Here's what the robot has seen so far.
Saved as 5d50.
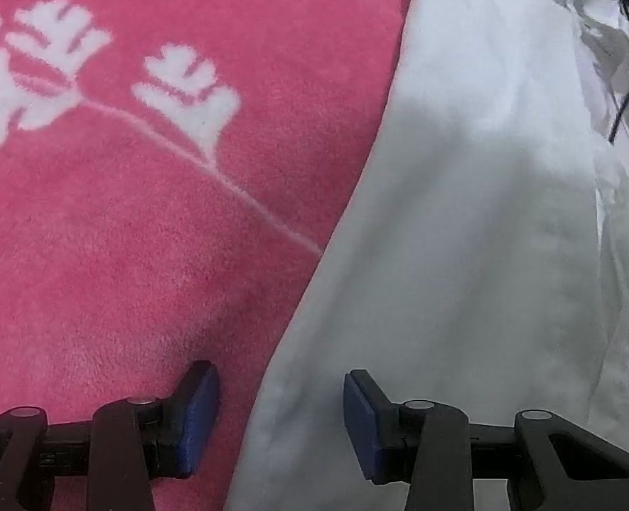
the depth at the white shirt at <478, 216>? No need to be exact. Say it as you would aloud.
Twenty-three centimetres.
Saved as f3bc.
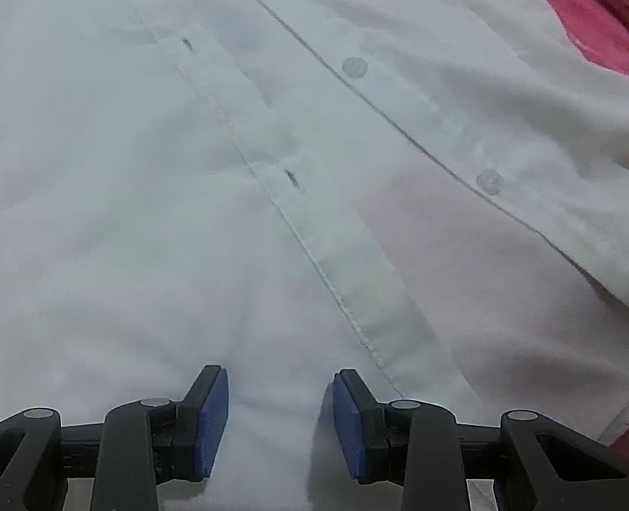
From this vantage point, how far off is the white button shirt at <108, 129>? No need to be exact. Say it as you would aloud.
Eighteen centimetres.
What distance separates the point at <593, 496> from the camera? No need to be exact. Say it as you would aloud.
Seven centimetres.
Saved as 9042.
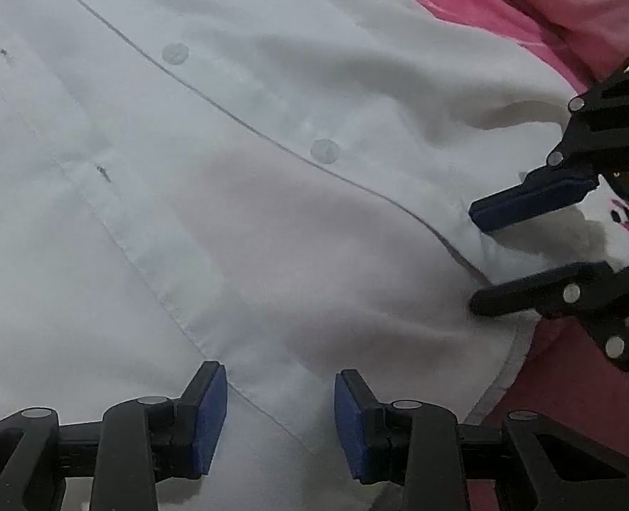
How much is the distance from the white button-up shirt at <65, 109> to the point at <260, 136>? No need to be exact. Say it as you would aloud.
Eight centimetres.
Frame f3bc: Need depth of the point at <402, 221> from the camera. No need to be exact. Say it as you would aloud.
Twenty centimetres.
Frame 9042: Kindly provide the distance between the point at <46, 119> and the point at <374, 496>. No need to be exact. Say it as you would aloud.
Eighteen centimetres.
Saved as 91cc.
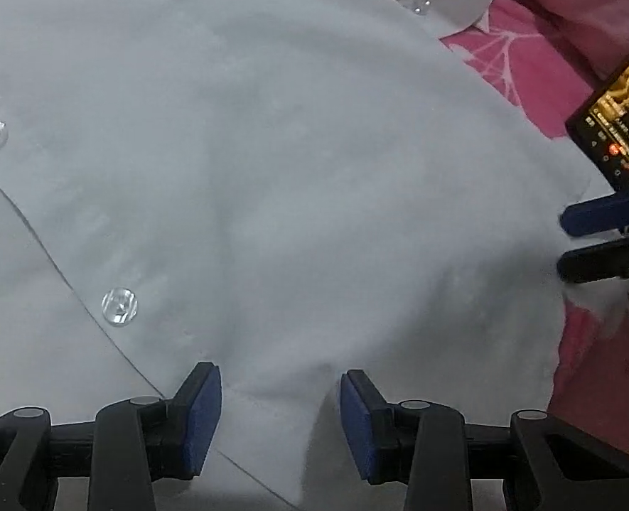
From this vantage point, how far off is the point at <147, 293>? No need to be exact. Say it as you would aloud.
Sixteen centimetres.
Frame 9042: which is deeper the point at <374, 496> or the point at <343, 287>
The point at <343, 287>.
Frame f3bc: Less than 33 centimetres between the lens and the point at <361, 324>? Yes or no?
Yes.
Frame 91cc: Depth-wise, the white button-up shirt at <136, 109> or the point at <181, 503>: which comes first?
The point at <181, 503>.
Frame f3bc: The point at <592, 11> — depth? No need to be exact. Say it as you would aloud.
Thirty-six centimetres.
